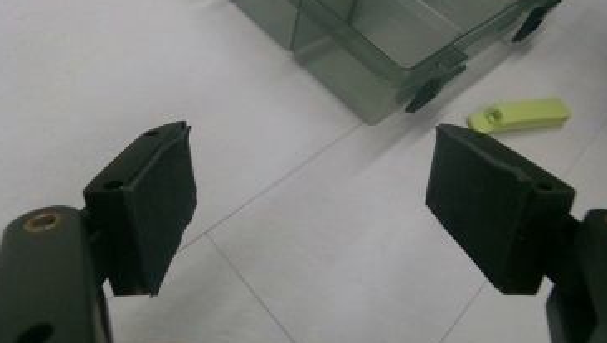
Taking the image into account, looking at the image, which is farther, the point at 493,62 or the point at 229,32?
the point at 493,62

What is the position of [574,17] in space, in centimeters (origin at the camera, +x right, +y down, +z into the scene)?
(21.5, -12.3, 29.6)

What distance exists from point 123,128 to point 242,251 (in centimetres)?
7.8

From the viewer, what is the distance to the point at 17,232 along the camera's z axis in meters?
0.062

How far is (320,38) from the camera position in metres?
0.177

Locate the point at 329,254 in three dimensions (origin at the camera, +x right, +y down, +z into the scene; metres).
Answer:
(0.011, 0.035, 0.150)

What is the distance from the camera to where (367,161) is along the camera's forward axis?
17.9cm

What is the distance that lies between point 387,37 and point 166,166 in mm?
163

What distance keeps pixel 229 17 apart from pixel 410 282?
0.174 m

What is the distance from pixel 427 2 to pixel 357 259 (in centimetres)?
17.0

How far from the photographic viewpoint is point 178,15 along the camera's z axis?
204 mm

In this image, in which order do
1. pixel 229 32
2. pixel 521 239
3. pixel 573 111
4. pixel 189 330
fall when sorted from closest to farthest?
pixel 521 239, pixel 189 330, pixel 229 32, pixel 573 111

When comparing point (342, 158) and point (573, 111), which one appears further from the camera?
point (573, 111)

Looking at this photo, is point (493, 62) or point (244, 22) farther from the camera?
point (493, 62)

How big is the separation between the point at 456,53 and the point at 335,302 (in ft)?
0.413

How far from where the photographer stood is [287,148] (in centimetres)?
17.3

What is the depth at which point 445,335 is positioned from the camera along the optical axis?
14.3 centimetres

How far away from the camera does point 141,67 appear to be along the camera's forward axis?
0.588 feet

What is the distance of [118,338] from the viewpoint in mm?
117

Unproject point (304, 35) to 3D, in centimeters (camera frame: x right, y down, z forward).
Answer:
(0.0, -6.9, 18.5)

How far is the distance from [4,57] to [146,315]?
0.142 m

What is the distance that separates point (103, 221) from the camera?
0.069 m

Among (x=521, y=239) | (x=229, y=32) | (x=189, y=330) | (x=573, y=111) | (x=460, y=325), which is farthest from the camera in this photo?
(x=573, y=111)
